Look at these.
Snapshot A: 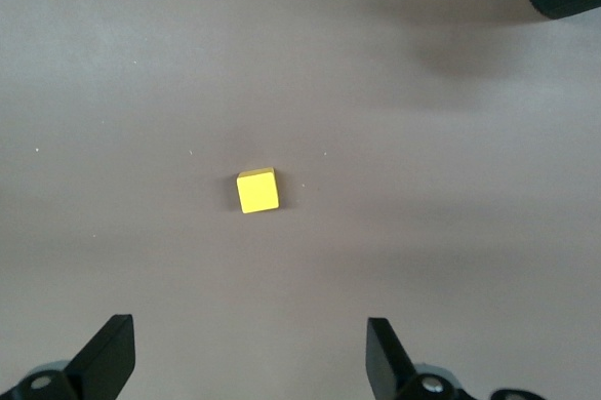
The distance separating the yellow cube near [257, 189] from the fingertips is 0.370 metres.
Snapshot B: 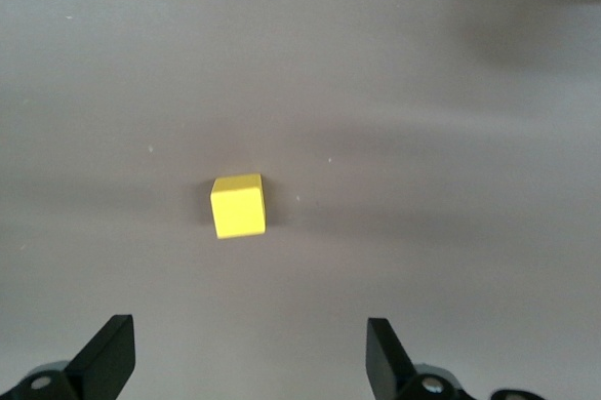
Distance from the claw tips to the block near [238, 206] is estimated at 0.236 metres.
